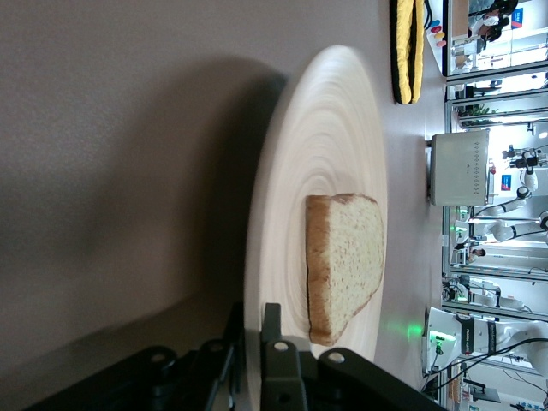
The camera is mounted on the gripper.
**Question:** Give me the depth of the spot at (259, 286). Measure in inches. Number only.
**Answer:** 5.6

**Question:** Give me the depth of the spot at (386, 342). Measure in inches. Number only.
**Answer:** 24.3

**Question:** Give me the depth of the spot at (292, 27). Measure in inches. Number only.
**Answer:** 11.0

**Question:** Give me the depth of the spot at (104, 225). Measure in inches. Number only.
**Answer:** 5.5

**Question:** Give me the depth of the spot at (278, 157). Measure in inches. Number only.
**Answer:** 6.2

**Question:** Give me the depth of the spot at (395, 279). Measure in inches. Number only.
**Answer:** 26.8

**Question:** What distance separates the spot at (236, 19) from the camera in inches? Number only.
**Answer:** 8.5

